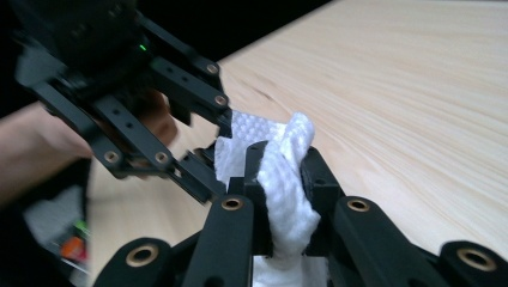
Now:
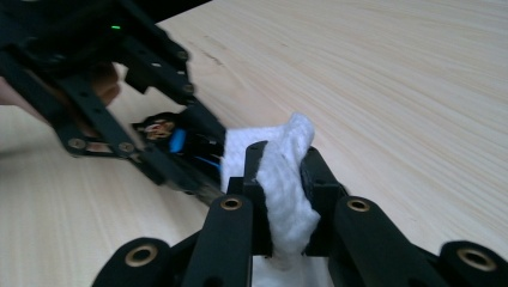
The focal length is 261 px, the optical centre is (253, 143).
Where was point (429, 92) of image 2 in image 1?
[490, 112]
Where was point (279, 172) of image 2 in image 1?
moved
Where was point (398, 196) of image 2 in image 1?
[462, 222]
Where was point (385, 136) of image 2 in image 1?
[442, 160]
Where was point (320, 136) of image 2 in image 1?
[372, 163]
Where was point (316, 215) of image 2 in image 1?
moved
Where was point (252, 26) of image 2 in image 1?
[298, 62]
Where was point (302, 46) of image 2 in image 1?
[348, 76]
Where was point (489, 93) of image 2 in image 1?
out of view
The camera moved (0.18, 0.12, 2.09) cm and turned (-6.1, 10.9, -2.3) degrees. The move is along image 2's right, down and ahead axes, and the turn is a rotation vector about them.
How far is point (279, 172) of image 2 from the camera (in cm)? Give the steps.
Match in image 1: it moved, so can't triangulate
Depth by eye ≈ 8.0 cm
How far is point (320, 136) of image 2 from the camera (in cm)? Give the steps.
Match in image 1: (372, 163)
Lens distortion: small
Corrected for the turn = (372, 163) rotated by (6.1, -10.9, 2.3) degrees = (316, 138)
Disparity in x = 316 − 320 = -4 px, too small to triangulate
Depth by eye ≈ 22.3 cm
